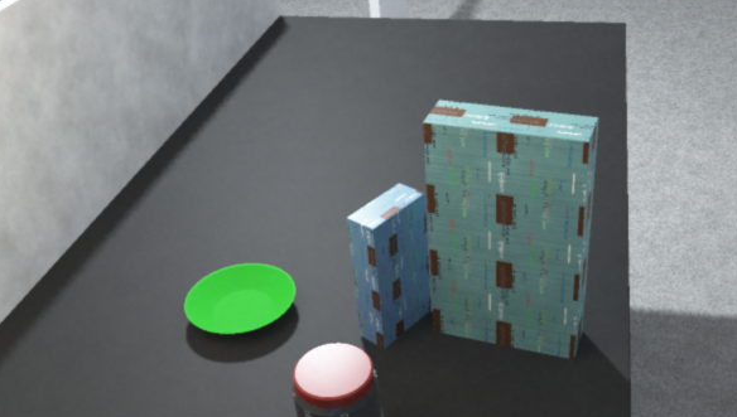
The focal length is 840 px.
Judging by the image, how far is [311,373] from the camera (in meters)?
0.81

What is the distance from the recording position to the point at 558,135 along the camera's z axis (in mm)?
833

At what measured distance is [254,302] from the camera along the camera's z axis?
43.68 inches

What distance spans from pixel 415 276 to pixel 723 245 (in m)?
1.56

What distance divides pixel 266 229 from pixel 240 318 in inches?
8.05

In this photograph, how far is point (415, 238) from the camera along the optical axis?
99.3 cm

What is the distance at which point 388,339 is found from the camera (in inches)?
40.08

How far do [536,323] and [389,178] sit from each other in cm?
45.8

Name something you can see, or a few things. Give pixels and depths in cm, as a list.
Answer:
- plate [240,297]: 112.1 cm
- jar [340,416]: 78.6 cm
- box [390,263]: 97.1 cm

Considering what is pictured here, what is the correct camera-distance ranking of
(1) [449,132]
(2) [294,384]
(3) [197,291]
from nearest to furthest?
(2) [294,384]
(1) [449,132]
(3) [197,291]

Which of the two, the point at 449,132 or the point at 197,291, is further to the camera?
the point at 197,291

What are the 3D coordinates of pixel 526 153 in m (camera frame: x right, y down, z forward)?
(0.161, -0.056, 0.852)

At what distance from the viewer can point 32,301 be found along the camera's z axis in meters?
1.16

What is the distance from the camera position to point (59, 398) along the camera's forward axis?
99.7 cm

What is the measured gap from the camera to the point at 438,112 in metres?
0.90

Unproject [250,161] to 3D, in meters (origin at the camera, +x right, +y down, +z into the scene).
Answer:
(-0.198, -0.079, 1.437)

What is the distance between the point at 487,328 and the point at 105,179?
2.228 ft
